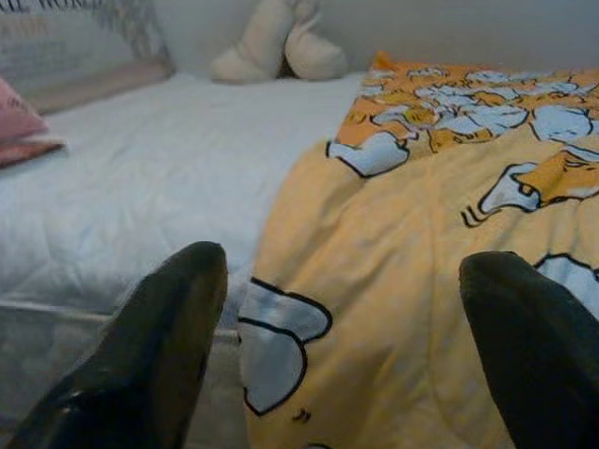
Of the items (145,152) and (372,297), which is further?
(145,152)

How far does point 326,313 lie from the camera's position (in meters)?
0.356

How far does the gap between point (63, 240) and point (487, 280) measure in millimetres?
514

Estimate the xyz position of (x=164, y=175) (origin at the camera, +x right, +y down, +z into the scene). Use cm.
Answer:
(-19.2, -6.9, 59.4)

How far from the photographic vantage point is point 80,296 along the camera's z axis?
1.487ft

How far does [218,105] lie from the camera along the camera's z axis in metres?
0.903

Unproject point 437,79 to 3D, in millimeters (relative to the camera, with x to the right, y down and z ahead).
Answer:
(314, -330, 924)

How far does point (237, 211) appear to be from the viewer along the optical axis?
495 millimetres

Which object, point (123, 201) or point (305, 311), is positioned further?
point (123, 201)

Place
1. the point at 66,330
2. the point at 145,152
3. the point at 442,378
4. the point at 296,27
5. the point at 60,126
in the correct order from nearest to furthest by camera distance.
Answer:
1. the point at 442,378
2. the point at 66,330
3. the point at 145,152
4. the point at 60,126
5. the point at 296,27

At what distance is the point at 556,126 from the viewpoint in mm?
624

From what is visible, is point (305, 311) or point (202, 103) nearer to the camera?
point (305, 311)

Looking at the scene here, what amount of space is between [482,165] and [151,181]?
440mm

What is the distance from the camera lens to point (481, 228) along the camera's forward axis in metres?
0.382

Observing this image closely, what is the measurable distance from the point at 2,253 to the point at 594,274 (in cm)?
61.5

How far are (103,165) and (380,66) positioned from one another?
77.6cm

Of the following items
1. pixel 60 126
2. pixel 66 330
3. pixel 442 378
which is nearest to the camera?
pixel 442 378

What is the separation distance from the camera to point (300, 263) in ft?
1.256

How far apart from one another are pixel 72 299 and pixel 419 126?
0.548 m

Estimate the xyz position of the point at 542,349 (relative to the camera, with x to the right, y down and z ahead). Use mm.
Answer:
(41, 21, 67)

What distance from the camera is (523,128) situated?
0.621m

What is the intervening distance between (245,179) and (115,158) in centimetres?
25.0

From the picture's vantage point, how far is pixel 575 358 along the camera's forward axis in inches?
2.39
